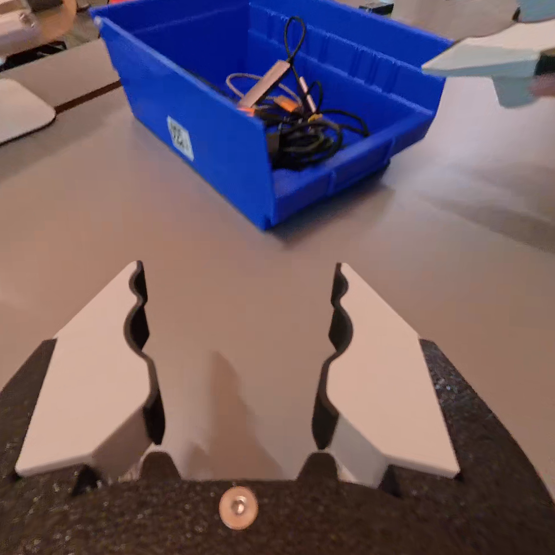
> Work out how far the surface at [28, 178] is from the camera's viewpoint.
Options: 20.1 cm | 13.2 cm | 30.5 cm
30.5 cm
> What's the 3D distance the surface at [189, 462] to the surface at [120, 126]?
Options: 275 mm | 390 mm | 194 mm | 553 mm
390 mm
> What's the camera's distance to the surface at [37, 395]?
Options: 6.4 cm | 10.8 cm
6.4 cm
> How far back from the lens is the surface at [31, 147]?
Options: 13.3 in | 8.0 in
13.3 in
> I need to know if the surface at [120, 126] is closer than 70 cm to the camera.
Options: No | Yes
Yes
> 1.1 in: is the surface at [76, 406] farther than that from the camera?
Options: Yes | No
Yes
